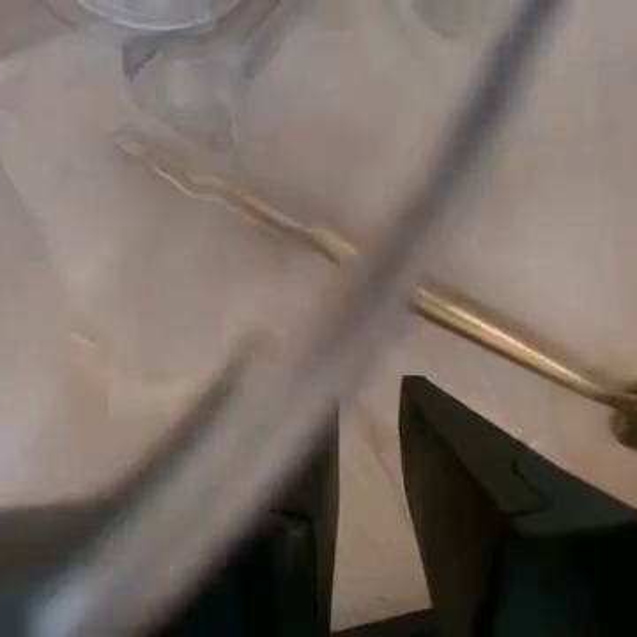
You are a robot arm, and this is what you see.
Straight-line range from the fingertips to the gold fork at 544,370: 59 millimetres.
